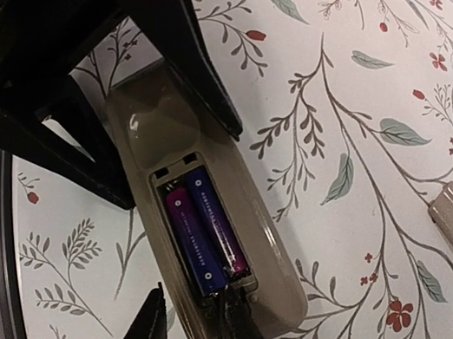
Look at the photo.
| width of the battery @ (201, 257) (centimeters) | 1.0 |
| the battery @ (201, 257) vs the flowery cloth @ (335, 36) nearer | battery |
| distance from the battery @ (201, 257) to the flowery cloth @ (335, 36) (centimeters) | 14.1 |
